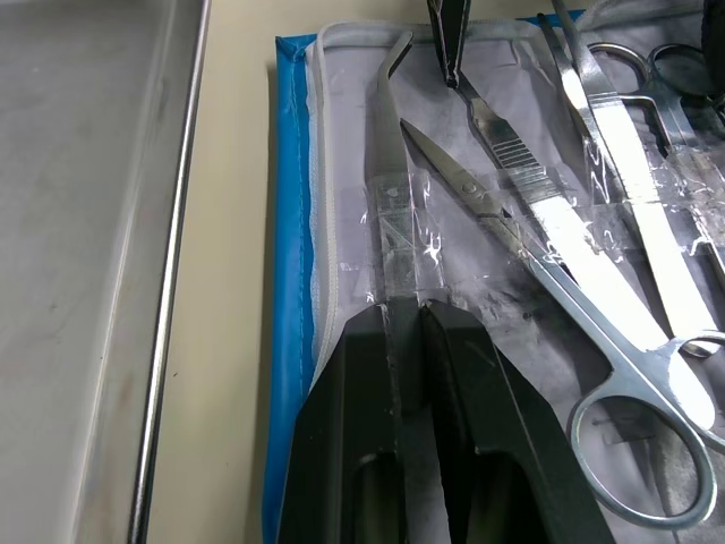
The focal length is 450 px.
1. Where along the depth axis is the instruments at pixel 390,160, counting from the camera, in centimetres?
~12.7 centimetres
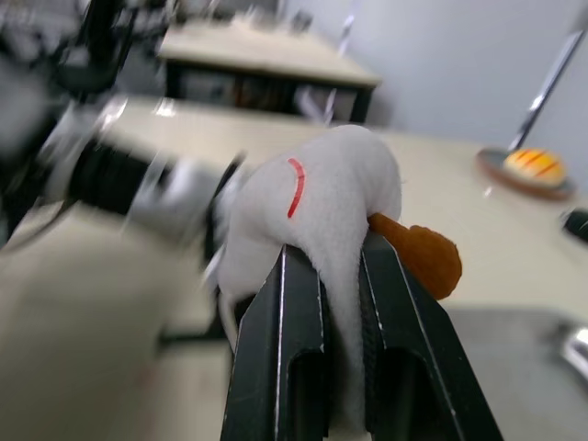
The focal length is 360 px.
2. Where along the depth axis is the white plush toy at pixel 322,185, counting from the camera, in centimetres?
~8.4 centimetres
